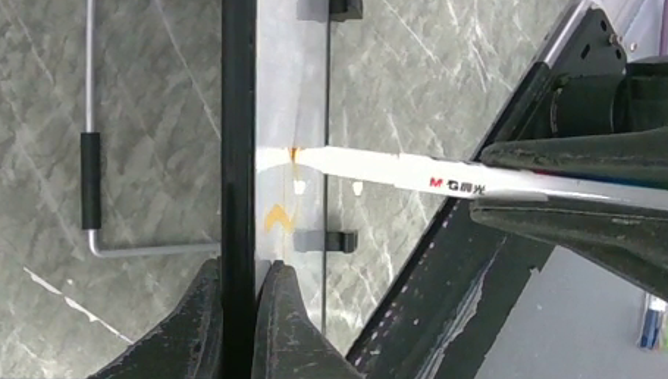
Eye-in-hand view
**Question:** depth check: the surface at column 82, row 353 vs the surface at column 479, row 53, which is farther
**Answer:** surface at column 479, row 53

**Question:** Q: distance between the surface at column 53, row 193 and the surface at column 297, row 329 in cm?
**Answer:** 26.9

**Question:** distance from camera to the surface at column 392, row 279 in cm?
**Answer:** 47.6

**Question:** the depth at the surface at column 251, row 244 in cm?
**Answer:** 11.0

**Question:** Out of the surface at column 297, row 329 and the surface at column 344, row 122, which one is the farther away?
**Answer:** surface at column 344, row 122

**Question:** Quick one: depth of the surface at column 53, row 193 in cm?
**Answer:** 32.5

**Question:** What's the distance between the surface at column 479, row 53 and the surface at column 392, row 279 in cm?
**Answer:** 19.1

